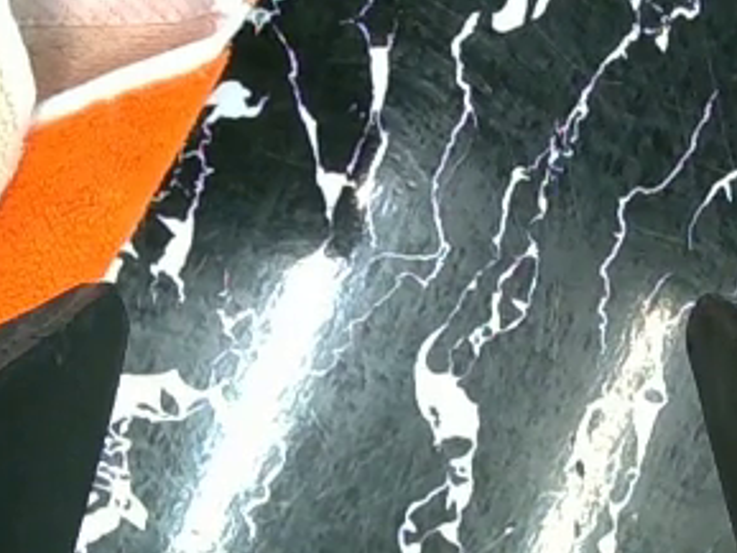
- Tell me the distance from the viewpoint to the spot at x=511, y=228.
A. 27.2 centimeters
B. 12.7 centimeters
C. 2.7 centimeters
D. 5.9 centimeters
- A
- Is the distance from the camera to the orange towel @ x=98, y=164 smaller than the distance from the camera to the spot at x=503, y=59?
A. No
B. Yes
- B
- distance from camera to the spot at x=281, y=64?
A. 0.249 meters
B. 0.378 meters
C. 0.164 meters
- A
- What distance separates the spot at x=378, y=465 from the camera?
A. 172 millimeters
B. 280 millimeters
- B
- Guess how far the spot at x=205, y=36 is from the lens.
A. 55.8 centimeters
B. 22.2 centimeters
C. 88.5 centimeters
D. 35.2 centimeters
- B
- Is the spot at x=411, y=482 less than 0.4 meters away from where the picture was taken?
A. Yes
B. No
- A
